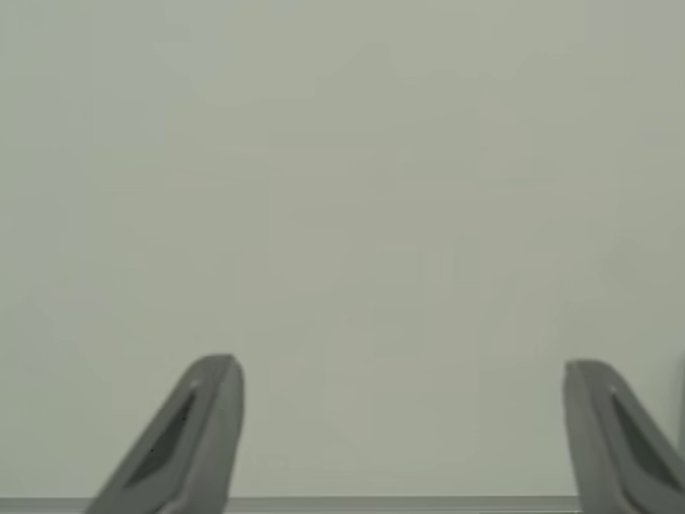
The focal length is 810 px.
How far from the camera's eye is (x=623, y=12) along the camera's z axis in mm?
550

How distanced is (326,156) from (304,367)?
185mm

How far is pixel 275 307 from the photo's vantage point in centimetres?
66.7

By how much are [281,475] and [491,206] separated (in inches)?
12.44

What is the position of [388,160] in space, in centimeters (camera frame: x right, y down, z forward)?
(3.5, -7.1, 60.9)

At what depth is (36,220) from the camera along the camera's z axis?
0.67 m

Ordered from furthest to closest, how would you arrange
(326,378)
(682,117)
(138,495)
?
(326,378)
(682,117)
(138,495)

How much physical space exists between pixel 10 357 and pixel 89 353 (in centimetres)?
7.5

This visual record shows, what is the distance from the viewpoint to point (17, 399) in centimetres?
73.8

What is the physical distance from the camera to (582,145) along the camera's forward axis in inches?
23.05

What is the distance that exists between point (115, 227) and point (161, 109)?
108mm

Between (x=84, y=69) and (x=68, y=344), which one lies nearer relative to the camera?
(x=84, y=69)

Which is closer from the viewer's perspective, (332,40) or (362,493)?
(332,40)

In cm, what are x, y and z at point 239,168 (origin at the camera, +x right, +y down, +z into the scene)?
(-7.8, -6.7, 62.8)

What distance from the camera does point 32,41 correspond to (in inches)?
24.12

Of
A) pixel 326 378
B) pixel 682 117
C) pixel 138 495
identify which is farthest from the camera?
pixel 326 378

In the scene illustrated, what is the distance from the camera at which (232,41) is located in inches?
23.37

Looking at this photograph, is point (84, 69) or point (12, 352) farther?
point (12, 352)

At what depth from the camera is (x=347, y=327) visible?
66.5 centimetres

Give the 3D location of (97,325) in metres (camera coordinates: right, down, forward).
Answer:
(-0.209, 0.060, 0.697)

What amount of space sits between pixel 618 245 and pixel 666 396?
14.1 cm

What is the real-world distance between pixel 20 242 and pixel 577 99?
0.46 m

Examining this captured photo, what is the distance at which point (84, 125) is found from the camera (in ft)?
2.07
